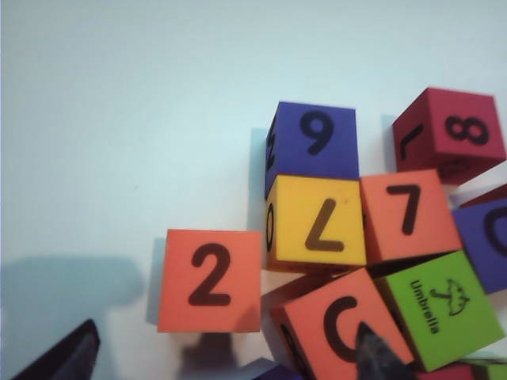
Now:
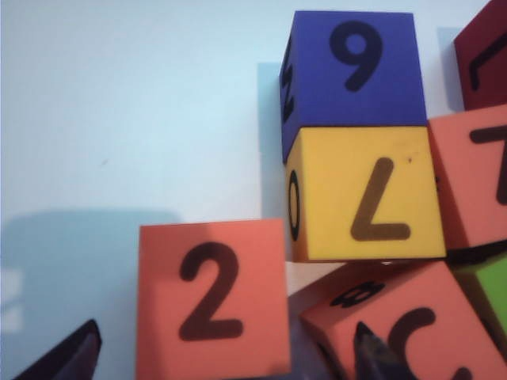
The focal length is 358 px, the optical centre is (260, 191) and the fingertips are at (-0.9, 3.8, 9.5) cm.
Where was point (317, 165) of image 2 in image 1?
[286, 199]
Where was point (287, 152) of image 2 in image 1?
[268, 191]
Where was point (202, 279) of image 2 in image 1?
[206, 266]
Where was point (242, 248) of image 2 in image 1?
[233, 248]
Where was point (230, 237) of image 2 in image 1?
[226, 240]
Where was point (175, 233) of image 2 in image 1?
[190, 236]
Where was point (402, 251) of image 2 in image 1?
[337, 259]
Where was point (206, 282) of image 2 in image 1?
[208, 268]
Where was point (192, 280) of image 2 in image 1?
[199, 266]
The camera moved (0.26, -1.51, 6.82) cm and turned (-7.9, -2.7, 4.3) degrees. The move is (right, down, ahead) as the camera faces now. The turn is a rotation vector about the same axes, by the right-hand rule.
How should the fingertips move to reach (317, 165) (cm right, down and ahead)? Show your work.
Same point in image 1: (286, 199)
Lens distortion: small
Without the rotation = (286, 199) rotated by (7.9, 2.7, -4.3) degrees = (302, 147)
Shift in y = 147 - 165 = -18 px
Pixels from centre = 147 - 191 = -44 px
Depth = (focal length * move down - pixels from centre * move ahead) / shift = (358 * (-1.51) - (-44) * 6.82) / (-18) = (-540.58 - (-300.08)) / (-18) = -240.5 / (-18) = 13.4 cm
Right of the camera = (x - centre x) * depth / focal length = (317 - 260) * 13.4 / 358 = 2.1 cm
Down from the camera = (y - centre y) * depth / focal length = (165 - 191) * 13.4 / 358 = -1.0 cm
From the fingertips = (right, down, depth) - fingertips = (2.1, -1.0, 13.4) - (-0.9, 3.8, 9.5) = (3.0, -4.8, 3.9) cm
Between the fingers? no
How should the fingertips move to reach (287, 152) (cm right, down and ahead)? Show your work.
Same point in image 1: (268, 191)
Lens distortion: small
Without the rotation = (268, 191) rotated by (7.9, 2.7, -4.3) degrees = (283, 140)
Shift in y = 140 - 152 = -12 px
Pixels from centre = 140 - 191 = -51 px
Depth = (focal length * move down - pixels from centre * move ahead) / shift = (358 * (-1.51) - (-51) * 6.82) / (-12) = (-540.58 - (-347.82)) / (-12) = -192.76 / (-12) = 16.1 cm
Right of the camera = (x - centre x) * depth / focal length = (287 - 260) * 16.1 / 358 = 1.2 cm
Down from the camera = (y - centre y) * depth / focal length = (152 - 191) * 16.1 / 358 = -1.8 cm
From the fingertips = (right, down, depth) - fingertips = (1.2, -1.8, 16.1) - (-0.9, 3.8, 9.5) = (2.1, -5.6, 6.6) cm
Between the fingers? no
